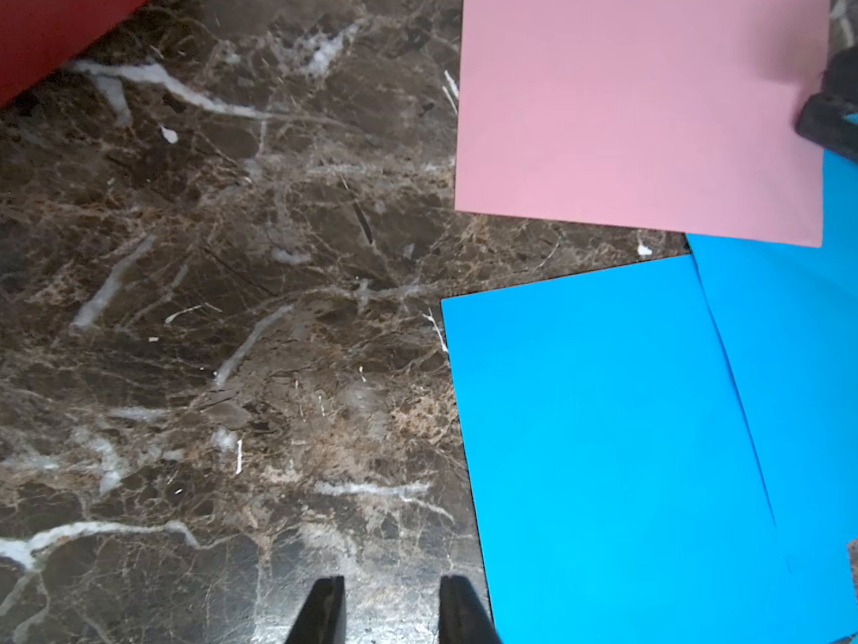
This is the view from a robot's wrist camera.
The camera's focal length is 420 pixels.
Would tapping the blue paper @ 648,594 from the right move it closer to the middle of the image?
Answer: yes
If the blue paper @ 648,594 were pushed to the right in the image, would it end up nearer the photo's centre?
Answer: no
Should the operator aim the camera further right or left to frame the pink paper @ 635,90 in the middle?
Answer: right
